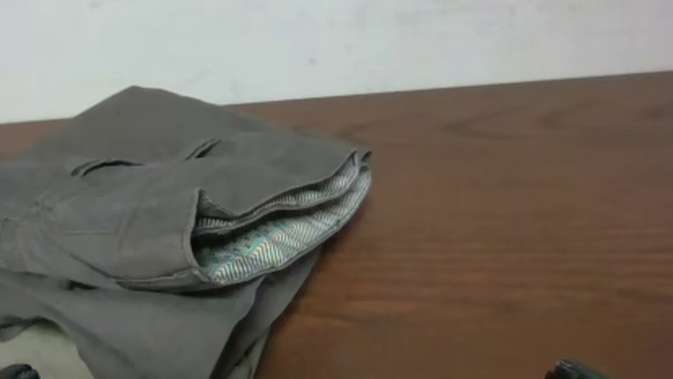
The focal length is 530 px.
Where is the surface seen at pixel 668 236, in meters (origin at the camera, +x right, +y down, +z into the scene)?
(0.233, 0.034, 0.387)

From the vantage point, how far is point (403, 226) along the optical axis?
1.336 feet

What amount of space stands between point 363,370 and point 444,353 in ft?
0.157

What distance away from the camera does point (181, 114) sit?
42.6cm

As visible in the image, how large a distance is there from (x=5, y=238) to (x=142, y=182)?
0.072 metres

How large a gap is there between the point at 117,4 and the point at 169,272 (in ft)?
1.411

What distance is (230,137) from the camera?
0.393 meters

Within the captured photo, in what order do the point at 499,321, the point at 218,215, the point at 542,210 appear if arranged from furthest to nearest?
the point at 542,210 → the point at 499,321 → the point at 218,215

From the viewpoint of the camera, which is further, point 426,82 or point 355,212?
point 426,82

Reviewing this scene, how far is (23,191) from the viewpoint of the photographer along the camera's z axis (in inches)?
10.91

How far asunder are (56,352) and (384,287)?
0.655 feet

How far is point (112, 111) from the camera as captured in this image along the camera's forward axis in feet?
1.433

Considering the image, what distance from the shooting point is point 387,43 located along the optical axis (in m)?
0.594

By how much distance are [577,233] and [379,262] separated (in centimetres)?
14.7

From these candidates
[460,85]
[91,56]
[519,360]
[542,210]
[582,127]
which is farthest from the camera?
[460,85]

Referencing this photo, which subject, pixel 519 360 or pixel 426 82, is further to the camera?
pixel 426 82

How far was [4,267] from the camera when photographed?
0.800ft

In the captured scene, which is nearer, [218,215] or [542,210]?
[218,215]

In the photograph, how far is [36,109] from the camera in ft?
1.975

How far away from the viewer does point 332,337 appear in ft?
1.035

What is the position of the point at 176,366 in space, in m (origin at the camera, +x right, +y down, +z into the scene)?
(-0.069, 0.076, 0.219)

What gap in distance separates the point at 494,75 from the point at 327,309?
402mm

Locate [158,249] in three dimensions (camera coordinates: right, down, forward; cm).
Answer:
(-7.8, 2.6, 22.4)
